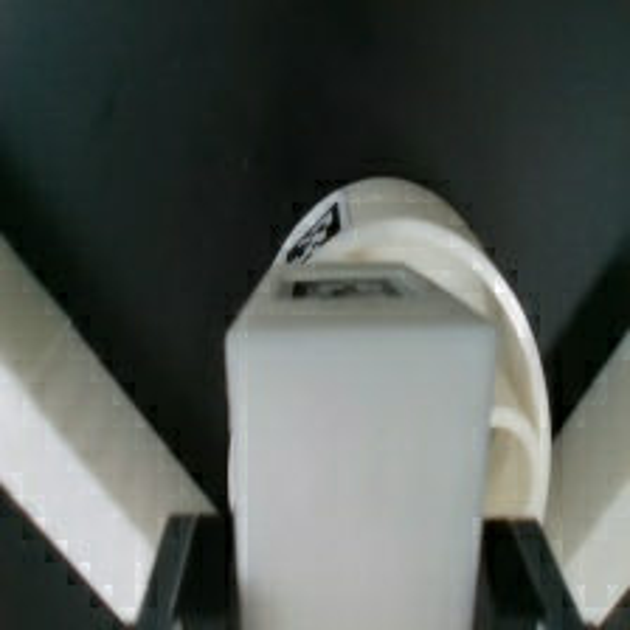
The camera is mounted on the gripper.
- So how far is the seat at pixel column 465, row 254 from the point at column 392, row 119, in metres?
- 0.035 metres
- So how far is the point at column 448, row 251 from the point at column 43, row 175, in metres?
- 0.132 metres
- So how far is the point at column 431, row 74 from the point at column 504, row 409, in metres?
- 0.066 metres
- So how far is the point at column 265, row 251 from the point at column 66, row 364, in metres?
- 0.070 metres
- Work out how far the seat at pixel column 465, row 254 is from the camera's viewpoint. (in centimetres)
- 13.6 centimetres
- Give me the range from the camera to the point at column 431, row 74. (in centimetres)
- 14.5 centimetres
